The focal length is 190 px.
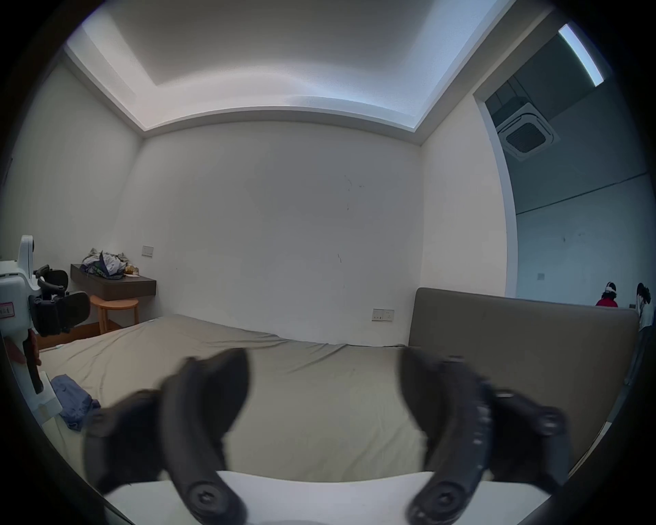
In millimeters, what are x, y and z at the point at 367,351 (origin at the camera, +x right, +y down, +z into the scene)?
(280, 637, 1289)

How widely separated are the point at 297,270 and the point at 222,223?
28.37 inches

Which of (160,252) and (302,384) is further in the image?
(160,252)

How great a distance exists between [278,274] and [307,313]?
358 millimetres

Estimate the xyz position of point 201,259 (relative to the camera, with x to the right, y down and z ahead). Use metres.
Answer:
(-1.025, -0.032, 1.349)

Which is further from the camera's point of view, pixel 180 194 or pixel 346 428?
pixel 180 194

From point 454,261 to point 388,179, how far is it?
868 mm

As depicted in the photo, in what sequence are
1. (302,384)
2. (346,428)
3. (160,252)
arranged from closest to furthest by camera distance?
(346,428) < (302,384) < (160,252)

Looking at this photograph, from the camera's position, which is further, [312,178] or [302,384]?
[312,178]

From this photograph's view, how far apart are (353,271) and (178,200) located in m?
1.662

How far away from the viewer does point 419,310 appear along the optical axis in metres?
1.324

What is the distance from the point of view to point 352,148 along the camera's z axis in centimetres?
149.4

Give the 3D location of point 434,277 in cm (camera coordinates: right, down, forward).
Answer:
(77.6, 10.6, 127.6)

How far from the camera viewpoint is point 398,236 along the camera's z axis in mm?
1479

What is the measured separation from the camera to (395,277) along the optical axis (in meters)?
1.460

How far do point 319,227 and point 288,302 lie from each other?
1.972 feet

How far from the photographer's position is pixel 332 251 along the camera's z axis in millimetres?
1434

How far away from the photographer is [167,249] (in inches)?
52.12

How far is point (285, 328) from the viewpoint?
1378 millimetres

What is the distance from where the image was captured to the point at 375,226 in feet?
4.820

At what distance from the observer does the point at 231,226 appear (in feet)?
4.532

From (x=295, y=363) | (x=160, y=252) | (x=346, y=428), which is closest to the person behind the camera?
(x=346, y=428)

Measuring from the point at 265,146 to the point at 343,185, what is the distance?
30.11 inches
